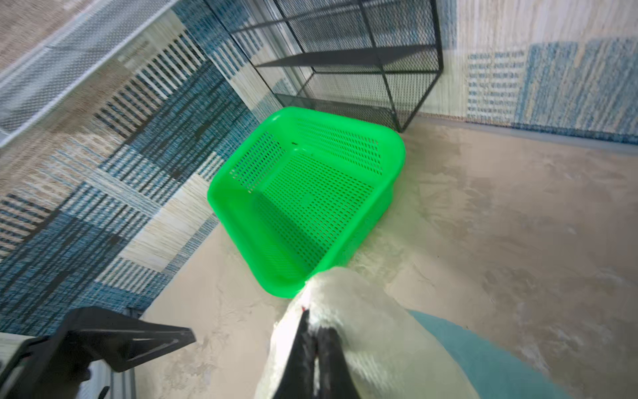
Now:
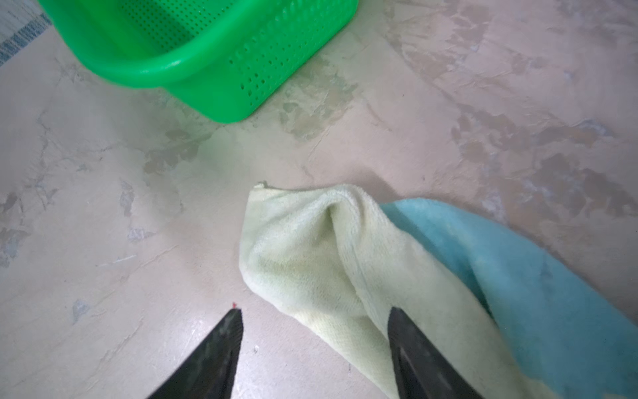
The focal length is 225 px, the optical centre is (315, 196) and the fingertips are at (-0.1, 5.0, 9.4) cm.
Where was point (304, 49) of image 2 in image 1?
[366, 229]
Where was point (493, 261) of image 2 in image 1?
out of view
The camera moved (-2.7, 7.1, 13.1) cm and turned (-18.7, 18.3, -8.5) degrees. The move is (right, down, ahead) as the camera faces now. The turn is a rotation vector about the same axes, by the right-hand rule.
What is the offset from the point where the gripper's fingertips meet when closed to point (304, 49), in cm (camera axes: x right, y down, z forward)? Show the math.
In image 1: (366, 229)
Lens distortion: small, but non-square pixels can throw off triangulation
Depth: about 20.6 cm
Right of the camera: about -1.0 cm
Down from the camera: about -12.7 cm
Offset = (right, down, depth) - fingertips = (-1.0, -12.7, 20.6) - (-0.1, 5.0, 9.4) = (-0.9, -17.7, 11.2) cm
Between the fingers? no
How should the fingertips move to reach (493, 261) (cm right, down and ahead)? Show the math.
In image 1: out of view, so can't triangulate
Depth: about 12.9 cm
Right of the camera: about 10.3 cm
Down from the camera: about 3.5 cm
Offset = (right, down, depth) - fingertips = (10.3, 3.5, 12.9) - (-0.1, 5.0, 9.4) = (10.4, -1.5, 3.5) cm
Between the fingers? no
